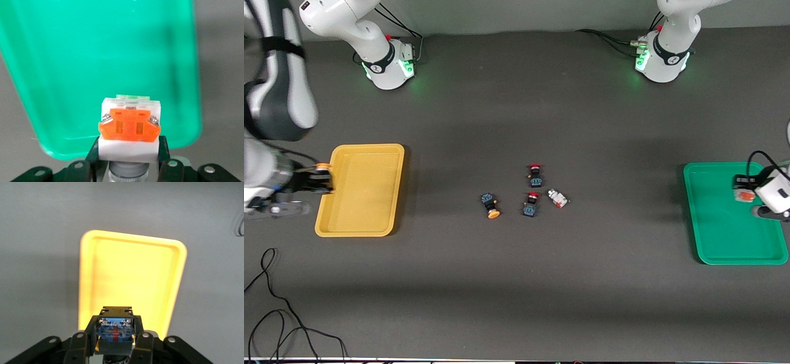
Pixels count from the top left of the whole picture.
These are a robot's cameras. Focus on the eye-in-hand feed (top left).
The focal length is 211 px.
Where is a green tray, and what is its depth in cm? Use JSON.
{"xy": [77, 42], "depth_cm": 31.2}
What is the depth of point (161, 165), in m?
0.123
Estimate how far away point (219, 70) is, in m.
0.328
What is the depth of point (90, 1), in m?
0.290
